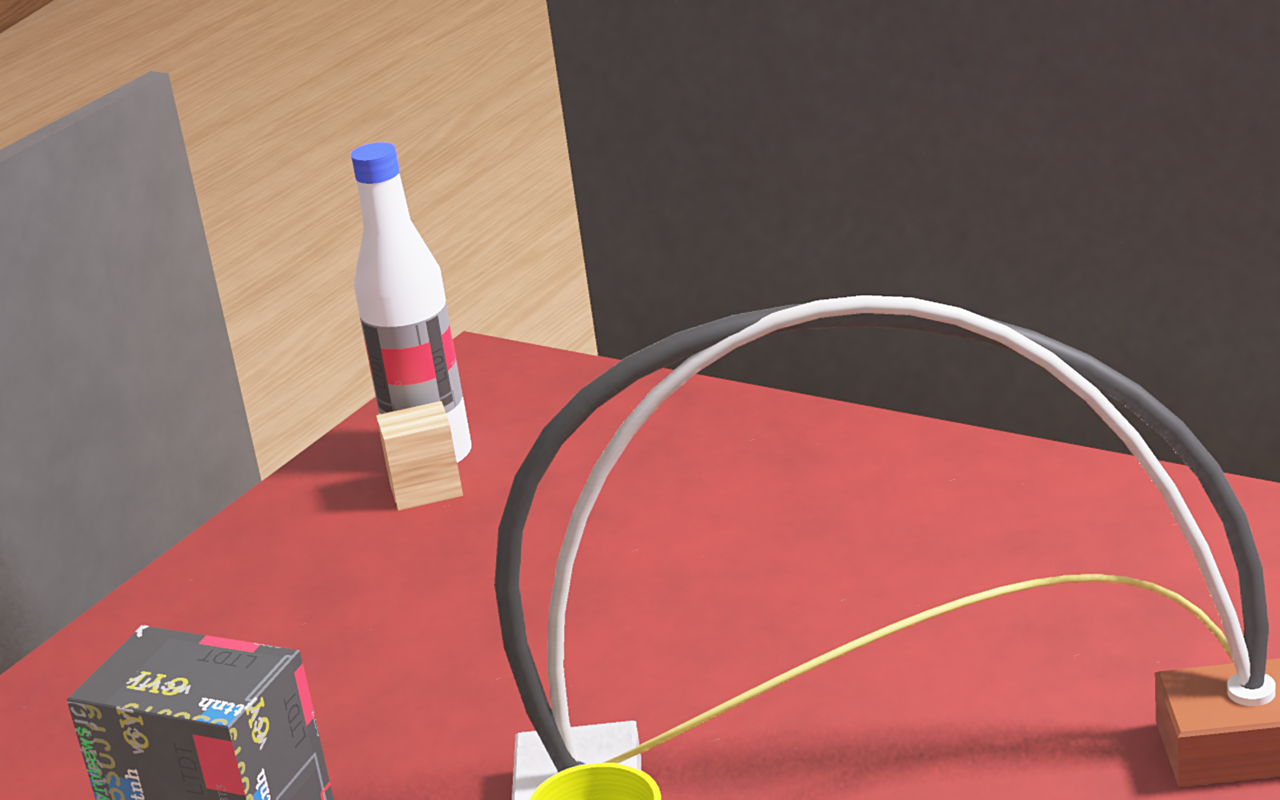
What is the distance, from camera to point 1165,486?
3.965 ft

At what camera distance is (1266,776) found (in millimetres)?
1237

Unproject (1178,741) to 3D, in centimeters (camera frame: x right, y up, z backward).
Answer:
(28.2, -17.9, -122.5)

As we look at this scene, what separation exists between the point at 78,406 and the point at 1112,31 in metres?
0.858

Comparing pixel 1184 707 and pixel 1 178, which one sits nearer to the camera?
pixel 1184 707

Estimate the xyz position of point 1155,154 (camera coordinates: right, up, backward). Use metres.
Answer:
(0.362, 0.172, -1.642)

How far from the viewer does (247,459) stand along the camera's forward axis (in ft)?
6.752

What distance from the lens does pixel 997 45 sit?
65.76 inches

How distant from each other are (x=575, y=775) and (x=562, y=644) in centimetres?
8.0

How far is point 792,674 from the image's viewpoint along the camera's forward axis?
3.942 feet

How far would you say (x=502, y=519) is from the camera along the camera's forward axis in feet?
3.939

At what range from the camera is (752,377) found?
1.941m

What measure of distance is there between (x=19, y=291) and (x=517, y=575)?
74.2 cm

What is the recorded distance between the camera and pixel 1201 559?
48.08 inches

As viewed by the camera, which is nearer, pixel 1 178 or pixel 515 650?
pixel 515 650

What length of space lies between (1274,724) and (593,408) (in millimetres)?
393

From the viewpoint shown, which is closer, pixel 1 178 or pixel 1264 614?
pixel 1264 614

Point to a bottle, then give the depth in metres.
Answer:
(402,300), 1.580 metres
